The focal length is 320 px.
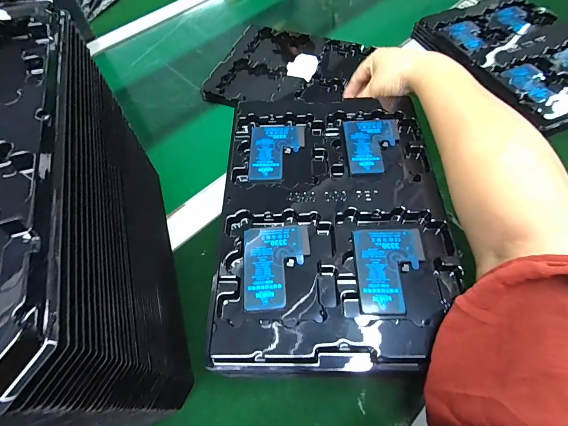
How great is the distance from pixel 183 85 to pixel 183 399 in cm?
47.4

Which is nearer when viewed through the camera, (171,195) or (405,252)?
(405,252)

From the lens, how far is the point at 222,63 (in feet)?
1.837

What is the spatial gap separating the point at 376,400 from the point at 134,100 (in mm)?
560

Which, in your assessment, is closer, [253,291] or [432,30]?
[253,291]

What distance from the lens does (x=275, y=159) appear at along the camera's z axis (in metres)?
0.344

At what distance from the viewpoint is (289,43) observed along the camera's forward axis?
0.603 m

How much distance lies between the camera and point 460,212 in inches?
10.88

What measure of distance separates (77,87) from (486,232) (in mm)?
362

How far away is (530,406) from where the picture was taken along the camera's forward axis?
0.544 ft

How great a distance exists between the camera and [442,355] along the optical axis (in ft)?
0.722

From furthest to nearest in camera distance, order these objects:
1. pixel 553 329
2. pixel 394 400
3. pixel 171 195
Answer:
pixel 171 195 → pixel 394 400 → pixel 553 329

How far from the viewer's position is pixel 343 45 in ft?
1.864

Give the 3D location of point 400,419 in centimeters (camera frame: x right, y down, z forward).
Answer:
(10.4, 18.5, 28.4)

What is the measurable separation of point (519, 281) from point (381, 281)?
0.099m

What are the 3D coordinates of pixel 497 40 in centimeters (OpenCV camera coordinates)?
(35.9, -29.0, 53.2)

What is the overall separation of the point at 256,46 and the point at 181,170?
32.4 centimetres

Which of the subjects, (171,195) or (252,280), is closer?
(252,280)

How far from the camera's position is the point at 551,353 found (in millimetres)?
172

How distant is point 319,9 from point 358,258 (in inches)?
35.77

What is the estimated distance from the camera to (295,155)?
1.146 feet

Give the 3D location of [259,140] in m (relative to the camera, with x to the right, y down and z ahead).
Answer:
(-0.028, -0.083, 0.359)

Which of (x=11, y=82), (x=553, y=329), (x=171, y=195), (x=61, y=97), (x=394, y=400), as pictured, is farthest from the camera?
(x=171, y=195)
